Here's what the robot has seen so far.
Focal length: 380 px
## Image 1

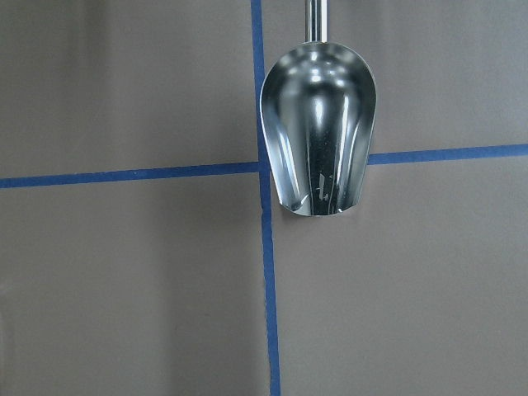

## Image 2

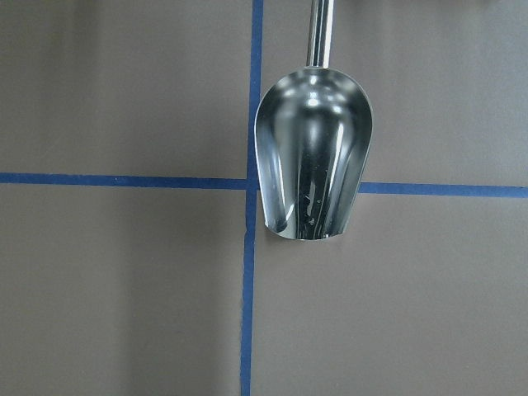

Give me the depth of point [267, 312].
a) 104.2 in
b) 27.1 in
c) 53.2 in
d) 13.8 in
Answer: d) 13.8 in
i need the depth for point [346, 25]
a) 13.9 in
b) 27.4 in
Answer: a) 13.9 in
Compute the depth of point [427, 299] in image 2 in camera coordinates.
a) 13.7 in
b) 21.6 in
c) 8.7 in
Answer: a) 13.7 in
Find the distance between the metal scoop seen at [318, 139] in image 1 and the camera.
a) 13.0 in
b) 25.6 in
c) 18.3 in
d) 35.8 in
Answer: a) 13.0 in
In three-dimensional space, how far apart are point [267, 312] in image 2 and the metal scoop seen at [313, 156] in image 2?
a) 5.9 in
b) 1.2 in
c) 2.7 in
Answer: a) 5.9 in
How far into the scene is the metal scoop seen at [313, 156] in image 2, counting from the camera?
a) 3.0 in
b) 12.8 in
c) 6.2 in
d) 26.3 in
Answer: b) 12.8 in
